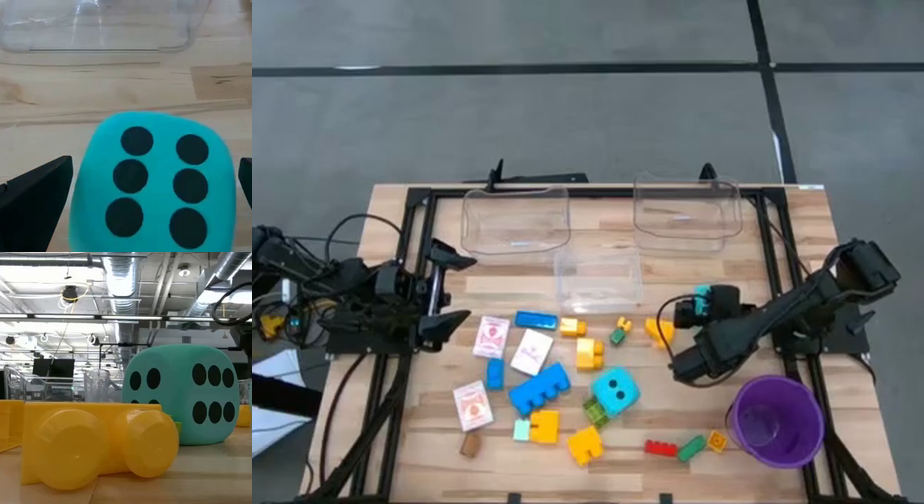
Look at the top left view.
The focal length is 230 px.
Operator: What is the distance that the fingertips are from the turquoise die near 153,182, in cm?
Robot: 1.0 centimeters
